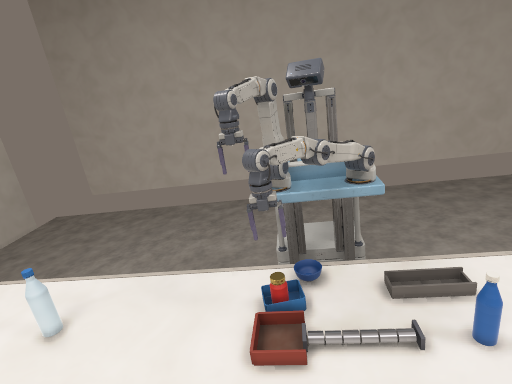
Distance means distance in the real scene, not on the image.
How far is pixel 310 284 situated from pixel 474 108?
201.03 inches

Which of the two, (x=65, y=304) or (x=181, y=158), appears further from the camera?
(x=181, y=158)

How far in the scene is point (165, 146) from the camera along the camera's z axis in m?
5.52

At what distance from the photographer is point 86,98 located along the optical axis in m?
5.37

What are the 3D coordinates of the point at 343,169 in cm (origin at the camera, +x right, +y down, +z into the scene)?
(41.4, -10.6, 144.0)

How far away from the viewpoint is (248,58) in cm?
486.9

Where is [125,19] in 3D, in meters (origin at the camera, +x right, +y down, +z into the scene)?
(-2.087, -2.759, 4.867)

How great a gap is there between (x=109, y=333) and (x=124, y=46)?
5.16 meters

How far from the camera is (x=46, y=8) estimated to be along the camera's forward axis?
493.7 centimetres

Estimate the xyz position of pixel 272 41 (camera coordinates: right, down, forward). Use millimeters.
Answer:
(257, -2349, 4749)

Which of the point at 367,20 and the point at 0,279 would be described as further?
the point at 367,20

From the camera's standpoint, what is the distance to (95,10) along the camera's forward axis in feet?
15.97

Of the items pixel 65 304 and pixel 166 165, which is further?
pixel 166 165

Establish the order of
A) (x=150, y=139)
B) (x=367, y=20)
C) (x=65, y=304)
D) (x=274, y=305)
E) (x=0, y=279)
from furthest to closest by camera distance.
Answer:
(x=150, y=139) → (x=367, y=20) → (x=0, y=279) → (x=65, y=304) → (x=274, y=305)

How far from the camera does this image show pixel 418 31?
449.7cm

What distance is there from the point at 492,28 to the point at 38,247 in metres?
6.96

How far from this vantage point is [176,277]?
133.7 cm

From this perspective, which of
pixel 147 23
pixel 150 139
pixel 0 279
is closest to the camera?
pixel 0 279

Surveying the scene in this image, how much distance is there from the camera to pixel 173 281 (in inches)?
51.61

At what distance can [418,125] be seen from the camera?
4938 millimetres

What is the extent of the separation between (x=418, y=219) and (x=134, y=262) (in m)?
3.04

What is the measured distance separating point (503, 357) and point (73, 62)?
634.9 cm

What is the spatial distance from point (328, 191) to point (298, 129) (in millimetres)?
4028
